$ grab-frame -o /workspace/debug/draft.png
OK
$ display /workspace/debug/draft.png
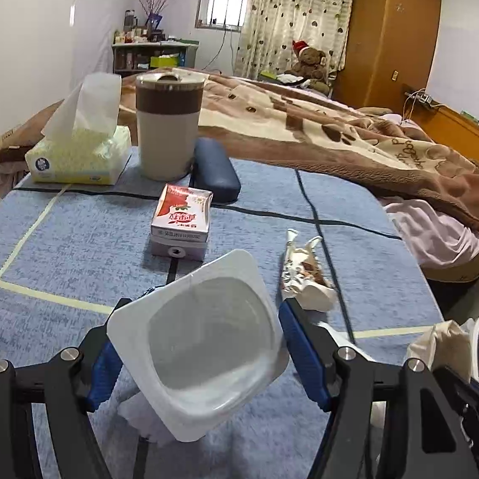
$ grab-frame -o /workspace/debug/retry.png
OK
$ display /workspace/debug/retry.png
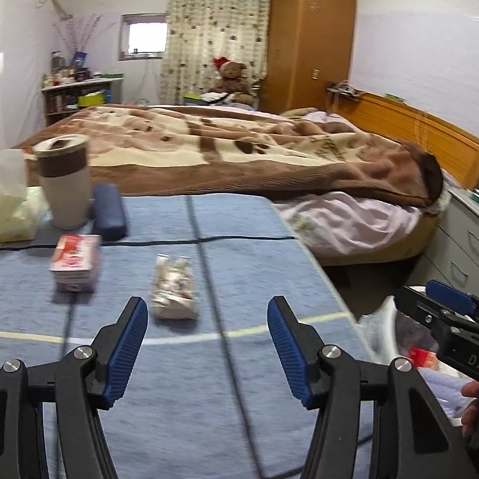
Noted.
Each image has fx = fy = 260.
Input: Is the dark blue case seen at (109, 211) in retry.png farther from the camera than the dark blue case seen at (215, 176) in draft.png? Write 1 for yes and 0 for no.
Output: 1
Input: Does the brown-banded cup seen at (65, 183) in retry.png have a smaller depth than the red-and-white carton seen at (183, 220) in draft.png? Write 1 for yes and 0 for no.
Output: 0
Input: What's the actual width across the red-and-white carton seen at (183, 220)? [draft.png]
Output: ~5.0 cm.
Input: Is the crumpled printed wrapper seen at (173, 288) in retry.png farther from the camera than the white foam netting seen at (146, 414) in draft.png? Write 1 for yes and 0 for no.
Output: 1
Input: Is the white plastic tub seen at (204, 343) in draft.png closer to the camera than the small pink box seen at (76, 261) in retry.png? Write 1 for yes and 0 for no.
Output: 1
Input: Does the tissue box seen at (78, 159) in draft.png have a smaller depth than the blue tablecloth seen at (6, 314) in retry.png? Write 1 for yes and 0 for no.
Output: 0
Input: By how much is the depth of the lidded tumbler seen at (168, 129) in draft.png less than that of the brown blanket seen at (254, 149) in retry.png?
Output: 61.9 cm.
